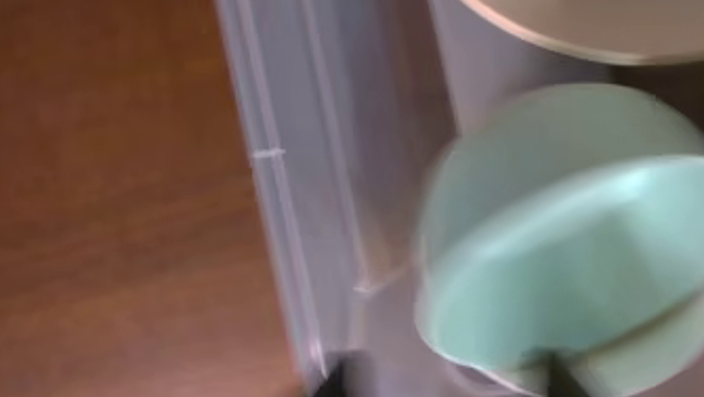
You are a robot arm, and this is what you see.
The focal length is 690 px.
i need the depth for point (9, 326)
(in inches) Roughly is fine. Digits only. 16
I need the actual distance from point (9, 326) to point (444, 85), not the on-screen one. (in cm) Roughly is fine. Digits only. 26
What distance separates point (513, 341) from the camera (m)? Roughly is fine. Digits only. 0.26
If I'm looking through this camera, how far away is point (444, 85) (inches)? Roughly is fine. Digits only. 12
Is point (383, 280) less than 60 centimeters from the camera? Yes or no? yes
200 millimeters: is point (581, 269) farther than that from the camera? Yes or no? yes
